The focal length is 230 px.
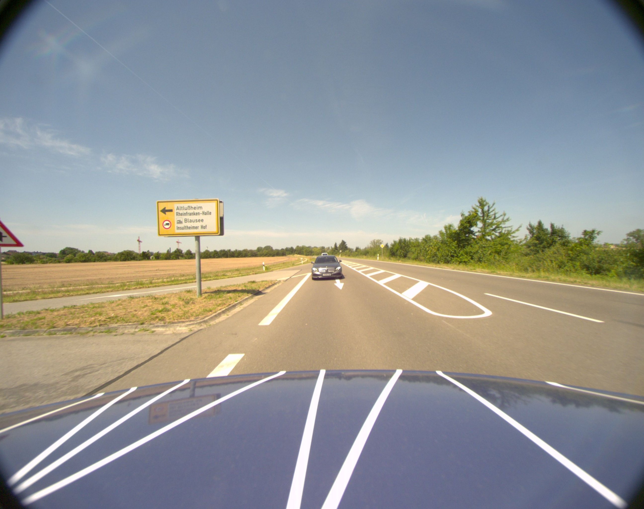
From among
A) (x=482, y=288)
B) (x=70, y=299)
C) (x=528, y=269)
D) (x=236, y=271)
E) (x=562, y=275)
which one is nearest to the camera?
(x=482, y=288)

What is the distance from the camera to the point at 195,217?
7.83m

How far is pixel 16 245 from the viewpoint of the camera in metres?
6.16

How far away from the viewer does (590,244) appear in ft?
40.5

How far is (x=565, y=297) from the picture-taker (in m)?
7.11

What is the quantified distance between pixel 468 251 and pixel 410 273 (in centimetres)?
1114

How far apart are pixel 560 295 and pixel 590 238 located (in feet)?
29.7

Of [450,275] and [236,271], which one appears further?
[236,271]

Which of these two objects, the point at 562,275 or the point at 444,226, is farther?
the point at 444,226

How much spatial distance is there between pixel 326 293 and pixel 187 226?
574 cm

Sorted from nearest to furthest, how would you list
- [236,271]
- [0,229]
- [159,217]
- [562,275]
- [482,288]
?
[0,229] < [482,288] < [159,217] < [562,275] < [236,271]

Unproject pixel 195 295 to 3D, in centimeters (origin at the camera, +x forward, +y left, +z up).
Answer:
(979, 555, -165)

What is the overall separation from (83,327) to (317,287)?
8023 millimetres

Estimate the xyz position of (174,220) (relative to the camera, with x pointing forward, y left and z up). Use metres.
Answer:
(7.83, 5.14, 1.26)

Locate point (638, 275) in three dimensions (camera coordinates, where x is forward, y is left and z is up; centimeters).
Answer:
(964, -1346, -77)

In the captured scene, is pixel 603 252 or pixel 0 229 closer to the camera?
pixel 0 229

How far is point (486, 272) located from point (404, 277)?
6144 mm

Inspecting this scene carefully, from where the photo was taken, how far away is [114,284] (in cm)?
1954

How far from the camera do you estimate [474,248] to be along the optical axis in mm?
22439

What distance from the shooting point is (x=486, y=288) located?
921 cm

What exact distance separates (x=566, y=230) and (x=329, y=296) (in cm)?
4377

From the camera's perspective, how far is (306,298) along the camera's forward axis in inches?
342

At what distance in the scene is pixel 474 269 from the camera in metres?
17.3
